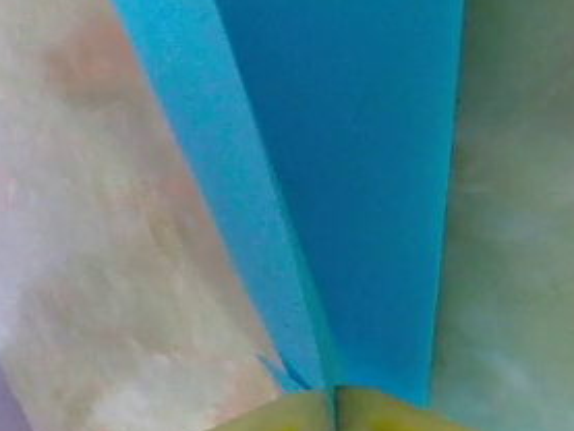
> How far away from the viewer does the point at (x=506, y=359) sit?
15.1 centimeters
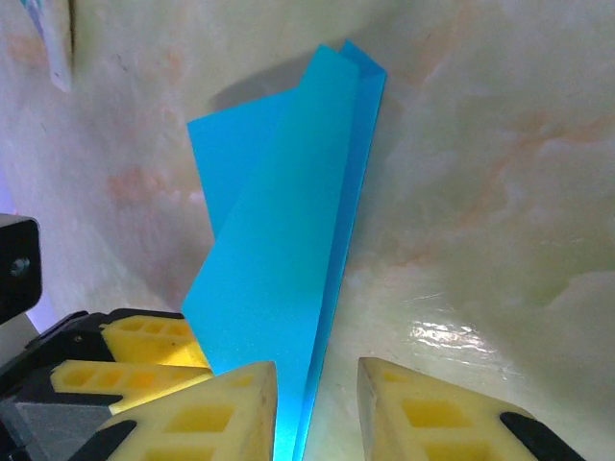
> How far away from the viewer does the point at (x=302, y=71) sit?
11.3 centimeters
